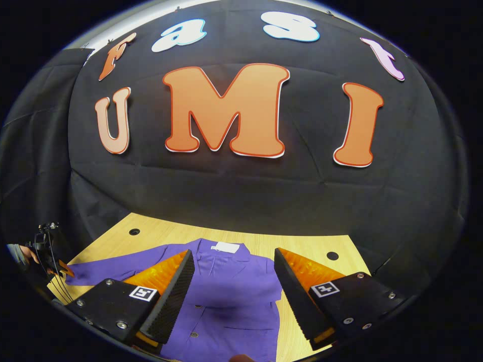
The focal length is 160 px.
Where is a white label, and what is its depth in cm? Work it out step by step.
Position in the image: (228, 247)
Opposite edges: (212, 245), (238, 249)
Size in the image = sqrt((238 - 212)^2 + (249 - 245)^2) = 26 px
Physical size ≈ 9.6 cm
Depth = focal length * physical size / size in the image = 160 * 9.6 / 26 = 59.1 cm
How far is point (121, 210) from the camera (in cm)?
72.5
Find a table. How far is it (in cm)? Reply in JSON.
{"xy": [308, 246], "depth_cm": 56.4}
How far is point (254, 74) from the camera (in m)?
0.329
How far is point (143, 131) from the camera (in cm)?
48.2
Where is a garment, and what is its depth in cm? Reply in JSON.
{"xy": [232, 306], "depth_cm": 29.8}
